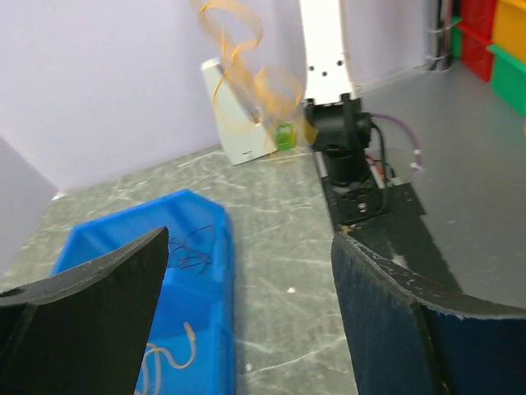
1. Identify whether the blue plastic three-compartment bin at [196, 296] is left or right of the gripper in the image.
The answer is left.
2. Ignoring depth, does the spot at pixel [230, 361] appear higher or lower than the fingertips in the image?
The spot at pixel [230, 361] is lower in the image.
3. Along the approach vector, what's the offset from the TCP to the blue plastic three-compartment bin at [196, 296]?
Estimated 2.7 in.
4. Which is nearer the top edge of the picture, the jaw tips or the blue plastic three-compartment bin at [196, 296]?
The jaw tips are closer to the top edge than the blue plastic three-compartment bin at [196, 296].
